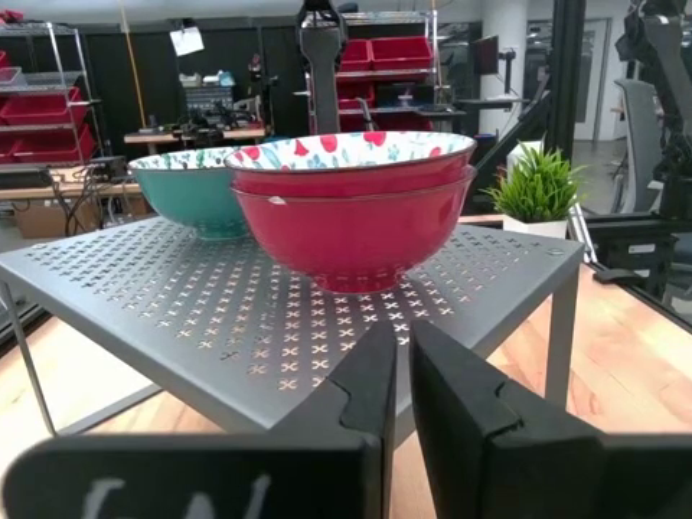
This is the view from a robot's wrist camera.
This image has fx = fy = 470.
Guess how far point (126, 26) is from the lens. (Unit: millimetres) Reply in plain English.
The z-distance from the camera to point (126, 26) is 4443 mm.
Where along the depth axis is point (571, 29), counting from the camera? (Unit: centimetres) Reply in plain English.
Point (571, 29) has a depth from the camera of 66.7 cm.
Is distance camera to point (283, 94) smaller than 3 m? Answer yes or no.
no
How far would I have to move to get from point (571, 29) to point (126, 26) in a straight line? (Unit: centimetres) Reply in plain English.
Between point (571, 29) and point (126, 26), the distance is 484.1 cm.
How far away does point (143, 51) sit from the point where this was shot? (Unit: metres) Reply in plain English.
In this image, the depth of point (143, 51) is roughly 4.517 m.
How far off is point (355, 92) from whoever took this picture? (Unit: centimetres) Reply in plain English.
Measured from the camera, point (355, 92) is 440.0 cm away.
